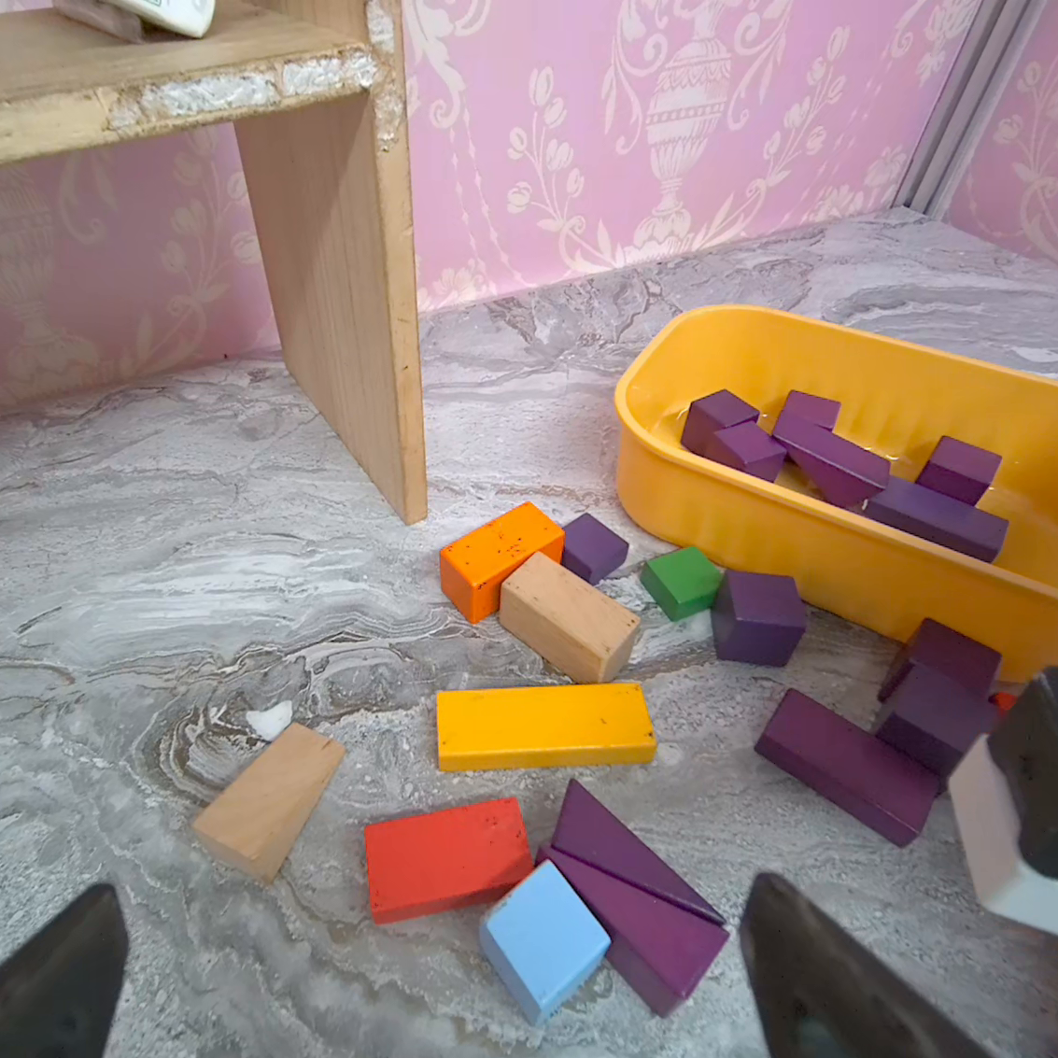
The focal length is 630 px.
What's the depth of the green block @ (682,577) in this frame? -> Depth: 31.8 cm.
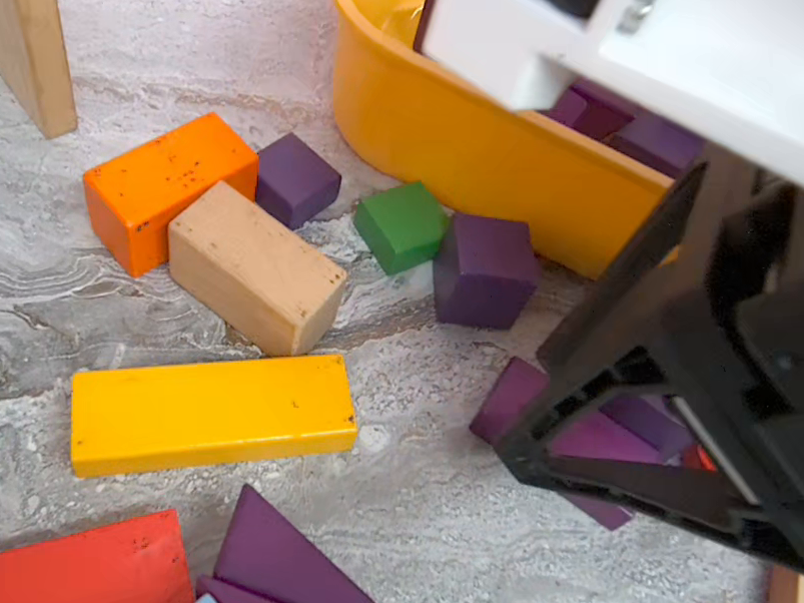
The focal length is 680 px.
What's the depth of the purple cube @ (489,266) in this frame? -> Depth: 24.7 cm.
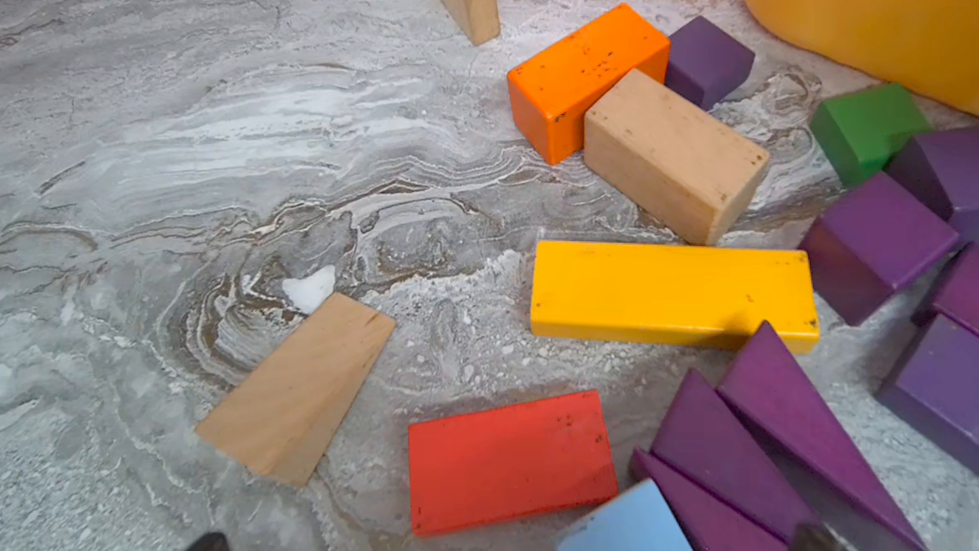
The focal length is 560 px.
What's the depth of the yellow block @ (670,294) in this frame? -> Depth: 18.4 cm.
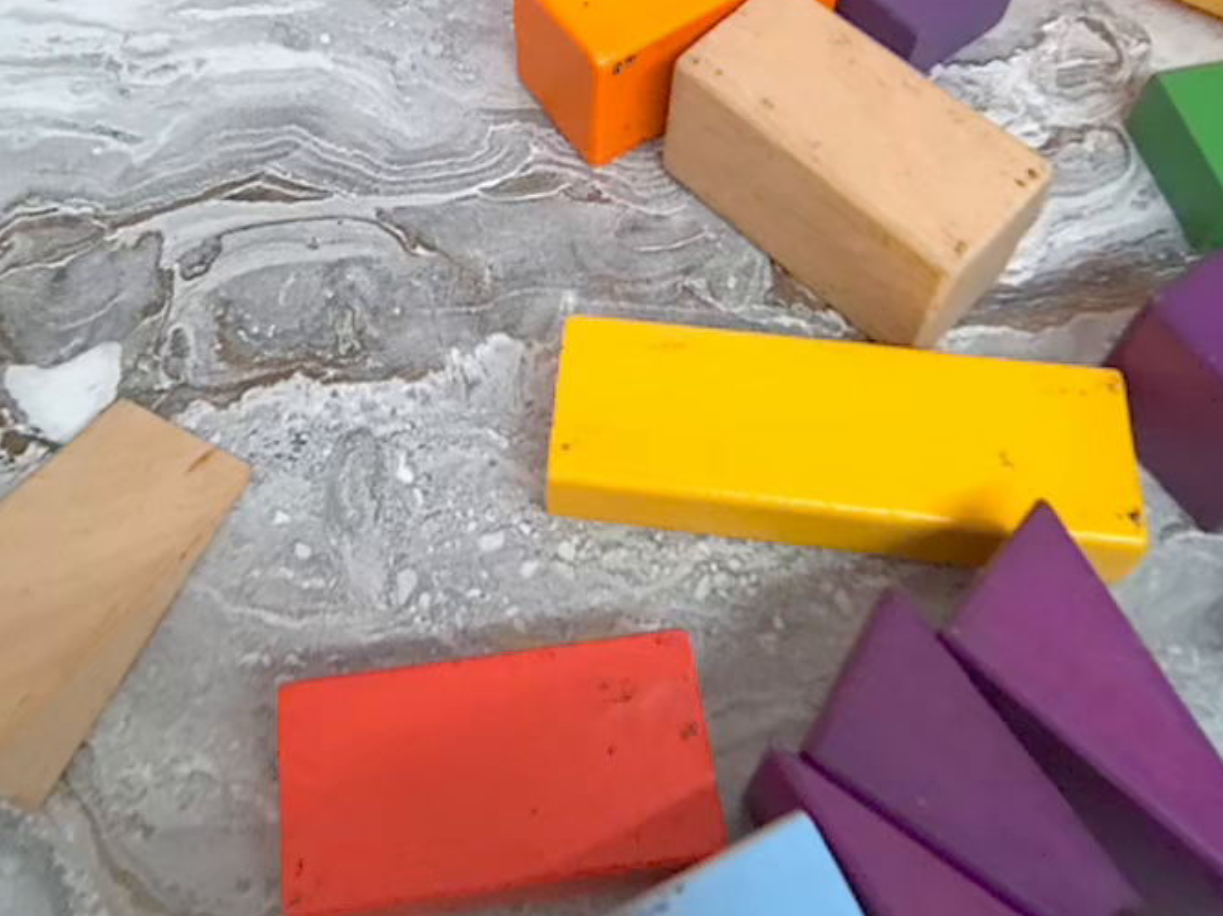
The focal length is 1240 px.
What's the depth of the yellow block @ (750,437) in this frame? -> Depth: 19.6 cm.
